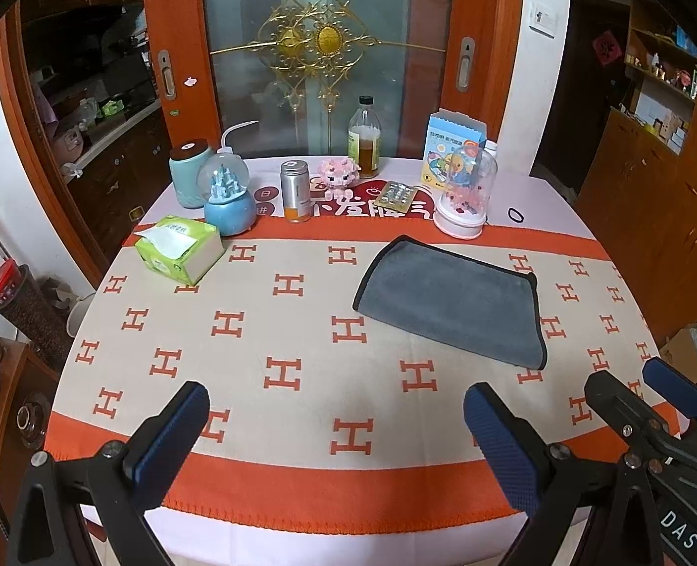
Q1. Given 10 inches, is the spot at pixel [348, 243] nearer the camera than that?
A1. No.

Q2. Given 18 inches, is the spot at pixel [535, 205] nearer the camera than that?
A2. No.

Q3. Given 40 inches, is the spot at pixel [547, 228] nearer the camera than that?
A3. Yes.

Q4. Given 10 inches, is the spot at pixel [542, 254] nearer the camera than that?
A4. No.

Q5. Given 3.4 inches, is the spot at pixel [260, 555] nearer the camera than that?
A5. No.

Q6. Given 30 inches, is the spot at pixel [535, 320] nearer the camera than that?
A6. Yes.

